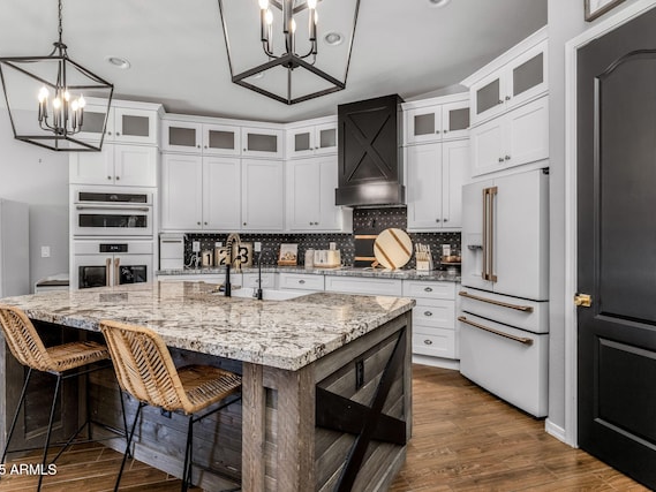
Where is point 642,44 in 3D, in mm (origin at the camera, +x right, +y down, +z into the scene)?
(1593, -1021, 1852)

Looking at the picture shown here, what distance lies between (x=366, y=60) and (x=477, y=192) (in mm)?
1624

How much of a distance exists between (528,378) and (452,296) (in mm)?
1075

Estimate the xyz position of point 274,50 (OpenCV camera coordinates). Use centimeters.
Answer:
(-47, -177, 344)

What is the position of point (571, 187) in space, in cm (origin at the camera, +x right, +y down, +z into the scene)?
(150, -36, 227)

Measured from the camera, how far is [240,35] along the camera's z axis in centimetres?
315

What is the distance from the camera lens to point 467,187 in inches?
129

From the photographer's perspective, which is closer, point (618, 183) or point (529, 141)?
point (618, 183)

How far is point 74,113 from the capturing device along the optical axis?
252 centimetres

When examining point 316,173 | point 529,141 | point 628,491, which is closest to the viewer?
point 628,491

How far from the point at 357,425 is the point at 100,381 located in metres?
1.75

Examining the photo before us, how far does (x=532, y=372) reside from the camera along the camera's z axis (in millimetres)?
2625

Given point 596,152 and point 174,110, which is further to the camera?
point 174,110

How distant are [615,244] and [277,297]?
2.02 metres

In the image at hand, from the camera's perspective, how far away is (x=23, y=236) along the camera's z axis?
441 cm

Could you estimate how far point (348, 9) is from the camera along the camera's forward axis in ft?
9.04

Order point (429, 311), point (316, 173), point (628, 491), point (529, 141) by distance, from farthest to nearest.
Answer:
point (316, 173)
point (429, 311)
point (529, 141)
point (628, 491)

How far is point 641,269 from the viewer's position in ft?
6.13

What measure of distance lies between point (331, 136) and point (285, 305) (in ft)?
10.4

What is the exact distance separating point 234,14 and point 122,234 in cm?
262

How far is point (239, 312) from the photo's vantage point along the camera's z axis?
1.77 m

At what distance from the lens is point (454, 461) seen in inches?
84.7

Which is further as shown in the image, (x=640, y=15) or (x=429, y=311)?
(x=429, y=311)
